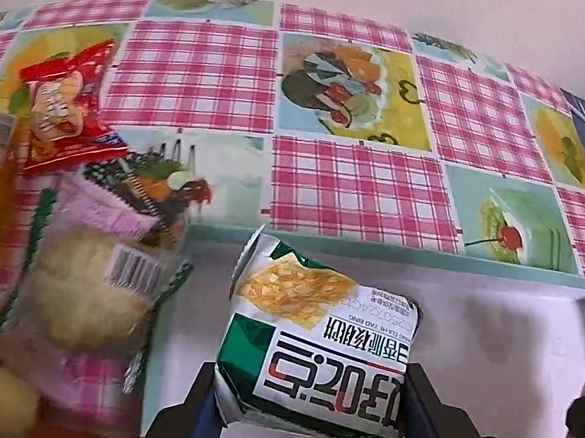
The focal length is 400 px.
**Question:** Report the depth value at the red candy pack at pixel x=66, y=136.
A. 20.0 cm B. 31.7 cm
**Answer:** A. 20.0 cm

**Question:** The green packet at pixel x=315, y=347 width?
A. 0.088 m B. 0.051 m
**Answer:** B. 0.051 m

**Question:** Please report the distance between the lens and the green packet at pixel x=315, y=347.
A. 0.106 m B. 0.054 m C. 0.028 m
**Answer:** A. 0.106 m

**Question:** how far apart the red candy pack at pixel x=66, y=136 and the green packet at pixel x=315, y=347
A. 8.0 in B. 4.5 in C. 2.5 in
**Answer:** A. 8.0 in

